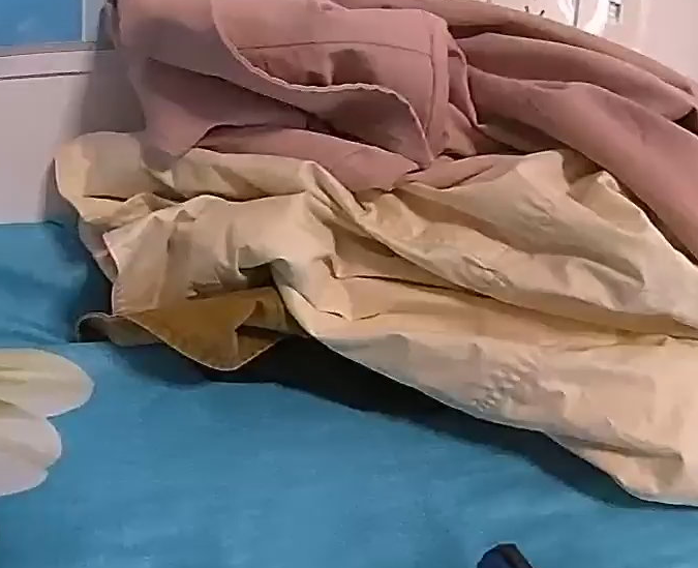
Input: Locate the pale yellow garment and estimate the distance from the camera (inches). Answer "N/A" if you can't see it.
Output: (467, 305), 10.8 inches
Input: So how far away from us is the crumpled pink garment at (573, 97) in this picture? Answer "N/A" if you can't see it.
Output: 10.9 inches
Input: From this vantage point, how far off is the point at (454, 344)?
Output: 10.5 inches
